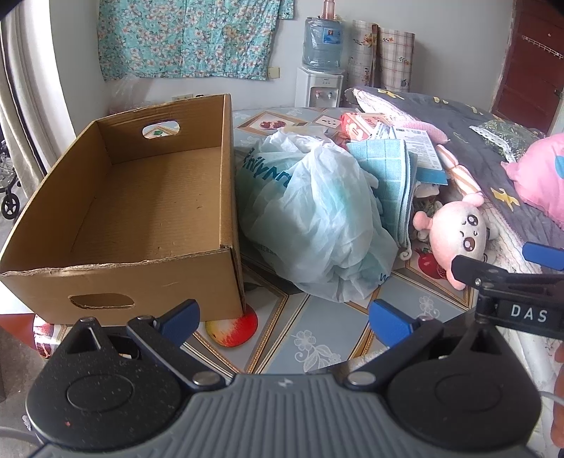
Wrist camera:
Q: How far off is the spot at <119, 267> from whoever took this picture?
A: 17.3 centimeters
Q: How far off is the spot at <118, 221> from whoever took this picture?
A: 35.7 centimeters
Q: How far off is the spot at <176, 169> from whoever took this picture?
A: 44.8 centimeters
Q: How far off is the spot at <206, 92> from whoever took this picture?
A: 168.5 centimeters
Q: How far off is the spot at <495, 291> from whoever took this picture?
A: 9.9 centimeters
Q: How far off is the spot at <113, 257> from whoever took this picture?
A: 31.1 centimeters
